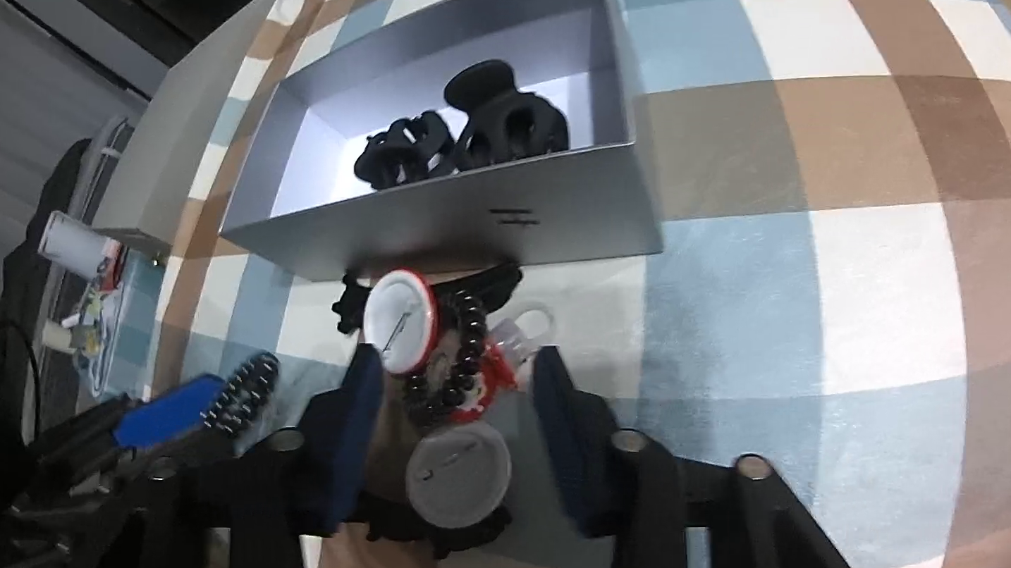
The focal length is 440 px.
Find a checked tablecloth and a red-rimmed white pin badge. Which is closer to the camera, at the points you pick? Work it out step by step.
Checked tablecloth: at (800, 107), depth ≈ 12.9 cm
Red-rimmed white pin badge: at (402, 322), depth ≈ 16.5 cm
Comparison: 12.9 < 16.5
Closer: checked tablecloth
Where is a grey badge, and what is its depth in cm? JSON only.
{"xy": [458, 473], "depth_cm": 14.6}
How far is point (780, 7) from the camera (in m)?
0.146
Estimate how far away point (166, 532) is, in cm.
4.8
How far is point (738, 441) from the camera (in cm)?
10.4
